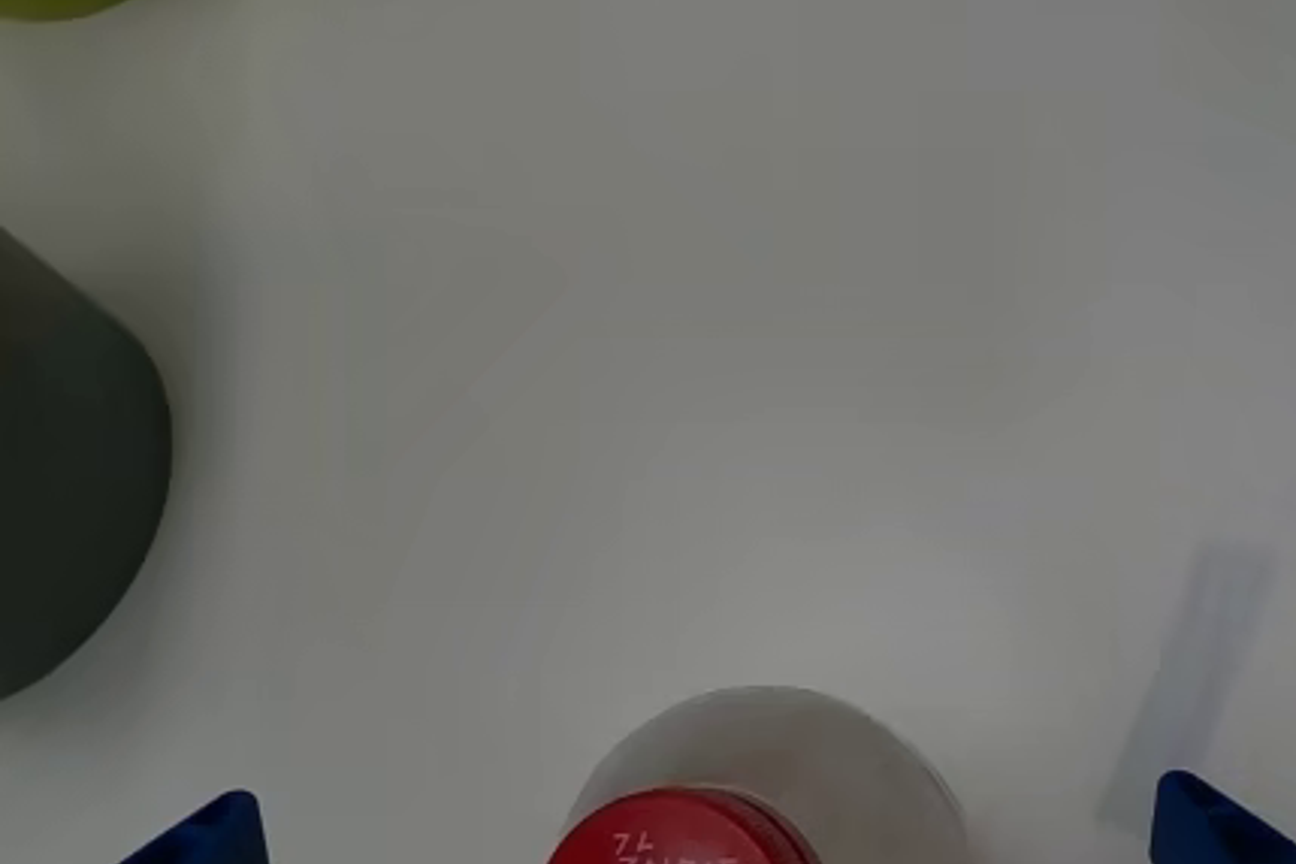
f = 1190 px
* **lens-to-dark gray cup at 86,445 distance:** 360 mm
